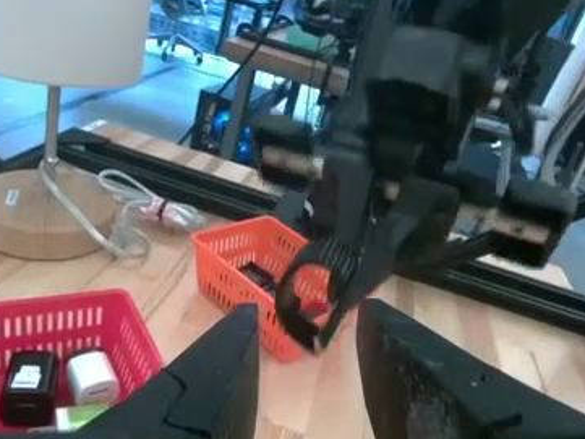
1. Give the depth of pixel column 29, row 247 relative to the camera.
About 48.1cm
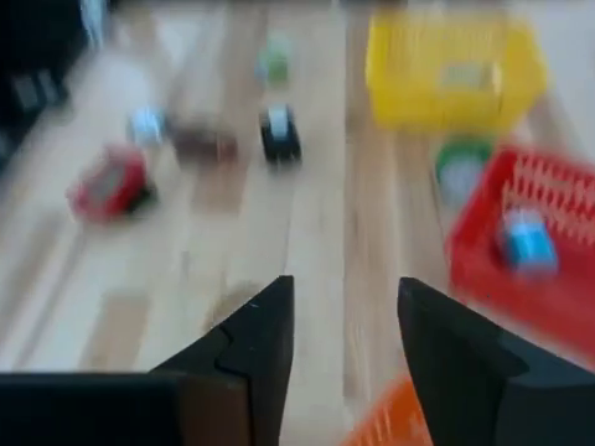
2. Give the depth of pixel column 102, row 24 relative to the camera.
About 54.6cm
